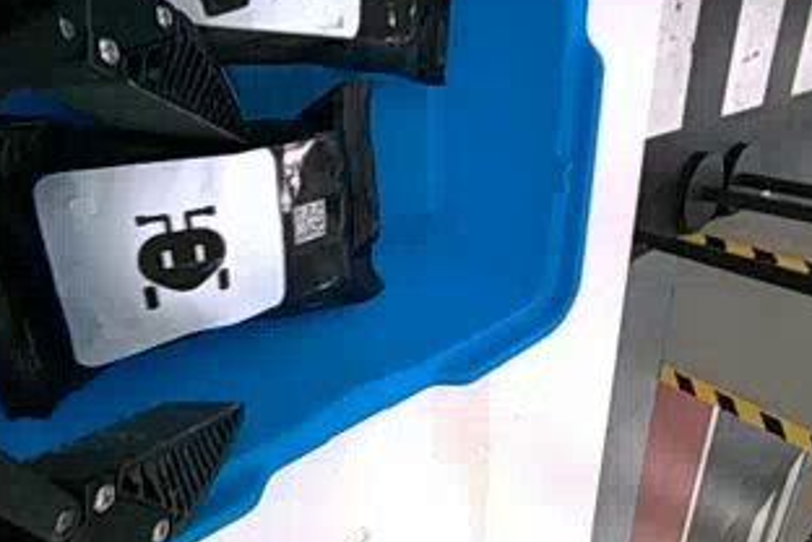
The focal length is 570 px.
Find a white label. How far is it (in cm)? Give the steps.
Location: (162, 230)
Edge pixels: (53, 275), (282, 226)
Apparent size = sqrt((282 - 53)^2 + (275 - 226)^2) = 234 px
Physical size: about 6.7 cm
Depth = focal length * physical size / apparent size = 570 * 6.7 / 234 = 16.3 cm
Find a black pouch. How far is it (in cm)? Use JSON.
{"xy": [24, 152], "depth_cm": 14.6}
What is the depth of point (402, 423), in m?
0.325
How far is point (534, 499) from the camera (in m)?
0.463
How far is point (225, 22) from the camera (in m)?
0.159
